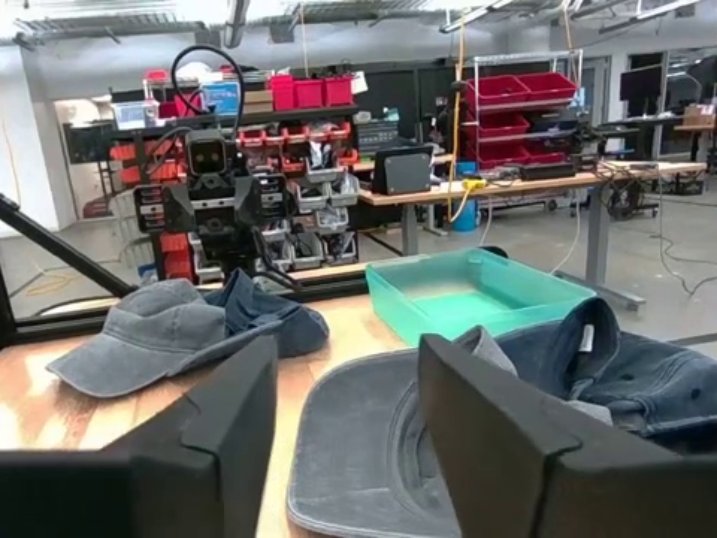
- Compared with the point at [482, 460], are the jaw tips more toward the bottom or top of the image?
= top
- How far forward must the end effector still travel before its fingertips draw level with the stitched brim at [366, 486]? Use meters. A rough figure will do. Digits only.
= 0.18
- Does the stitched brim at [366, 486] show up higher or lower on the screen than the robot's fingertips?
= lower
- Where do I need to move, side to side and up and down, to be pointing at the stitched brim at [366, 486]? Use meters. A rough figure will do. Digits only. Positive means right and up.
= 0.04, -0.22
